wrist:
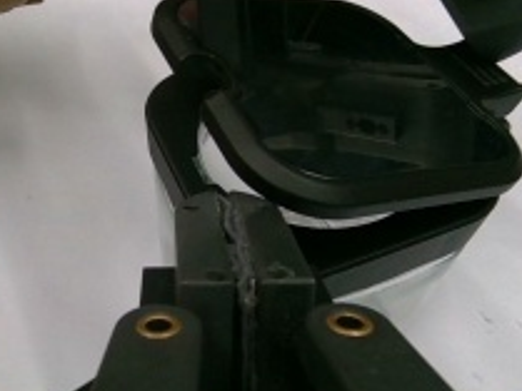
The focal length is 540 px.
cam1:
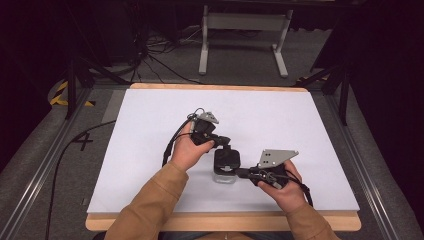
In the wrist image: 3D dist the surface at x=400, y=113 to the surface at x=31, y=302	139 mm
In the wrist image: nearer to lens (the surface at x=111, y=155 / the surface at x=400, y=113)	The surface at x=400, y=113
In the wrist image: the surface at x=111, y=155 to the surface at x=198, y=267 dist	169 mm
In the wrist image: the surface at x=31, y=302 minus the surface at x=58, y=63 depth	-84 mm
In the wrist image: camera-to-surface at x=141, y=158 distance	238 mm
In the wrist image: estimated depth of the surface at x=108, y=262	202 mm
